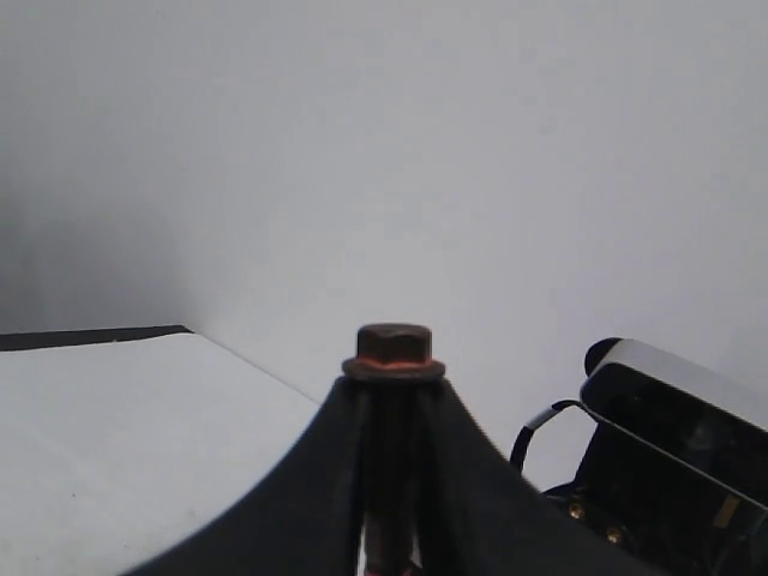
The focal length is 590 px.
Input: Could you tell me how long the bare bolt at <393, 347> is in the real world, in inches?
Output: 0.5 in, roughly.
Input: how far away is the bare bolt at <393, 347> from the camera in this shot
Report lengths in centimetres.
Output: Somewhere near 11.0 cm.
